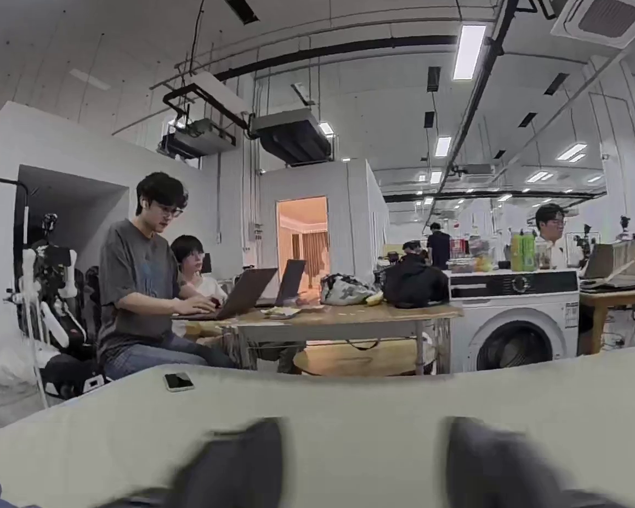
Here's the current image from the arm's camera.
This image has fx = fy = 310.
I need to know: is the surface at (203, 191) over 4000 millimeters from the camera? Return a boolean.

True

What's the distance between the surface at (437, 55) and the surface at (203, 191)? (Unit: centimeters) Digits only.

544.1

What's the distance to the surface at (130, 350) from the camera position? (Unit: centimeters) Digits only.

111.7

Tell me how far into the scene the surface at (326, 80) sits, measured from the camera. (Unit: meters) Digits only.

6.195

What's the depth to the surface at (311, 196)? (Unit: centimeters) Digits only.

643.5

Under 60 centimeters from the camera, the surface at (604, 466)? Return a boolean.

True

